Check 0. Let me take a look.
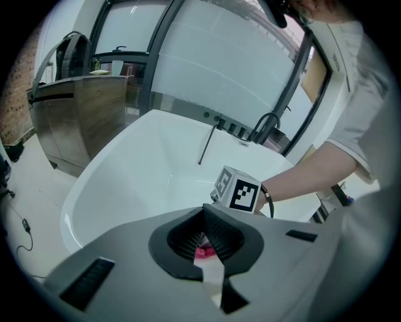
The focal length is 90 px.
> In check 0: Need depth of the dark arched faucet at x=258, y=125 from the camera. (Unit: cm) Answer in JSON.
{"value_cm": 64.8}
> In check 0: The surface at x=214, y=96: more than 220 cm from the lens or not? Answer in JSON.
{"value": false}
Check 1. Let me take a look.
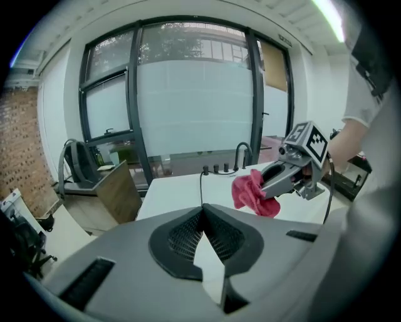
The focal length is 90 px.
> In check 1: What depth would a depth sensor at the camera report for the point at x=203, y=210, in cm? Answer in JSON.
{"value_cm": 9.9}
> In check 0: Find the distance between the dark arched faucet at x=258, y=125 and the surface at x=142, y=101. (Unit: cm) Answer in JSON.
{"value_cm": 111.0}
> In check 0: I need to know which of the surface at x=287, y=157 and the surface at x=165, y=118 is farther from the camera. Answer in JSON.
{"value": "surface at x=287, y=157"}
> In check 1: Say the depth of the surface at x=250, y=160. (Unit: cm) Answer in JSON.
{"value_cm": 144.6}
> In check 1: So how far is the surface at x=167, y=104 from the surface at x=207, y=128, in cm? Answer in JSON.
{"value_cm": 55.4}
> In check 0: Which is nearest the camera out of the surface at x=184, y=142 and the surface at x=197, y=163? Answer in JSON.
{"value": "surface at x=184, y=142"}
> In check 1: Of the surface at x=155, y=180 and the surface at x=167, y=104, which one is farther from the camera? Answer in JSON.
{"value": "surface at x=167, y=104"}
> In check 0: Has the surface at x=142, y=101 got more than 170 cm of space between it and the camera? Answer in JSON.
{"value": false}
